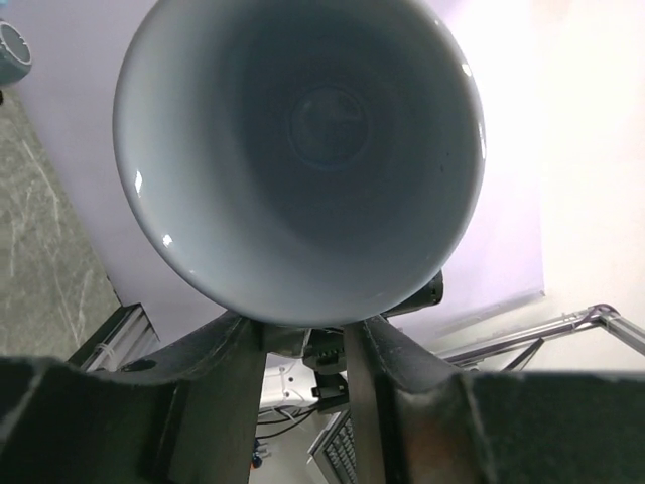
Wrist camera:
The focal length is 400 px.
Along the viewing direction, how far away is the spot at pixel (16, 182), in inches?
roughly 22 in
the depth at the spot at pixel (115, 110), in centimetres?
roughly 9 cm
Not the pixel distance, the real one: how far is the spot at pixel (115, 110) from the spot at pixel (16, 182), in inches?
roughly 24 in
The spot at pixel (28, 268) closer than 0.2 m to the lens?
no
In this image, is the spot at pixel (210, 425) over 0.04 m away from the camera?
yes
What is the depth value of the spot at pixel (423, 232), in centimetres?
roughly 10 cm
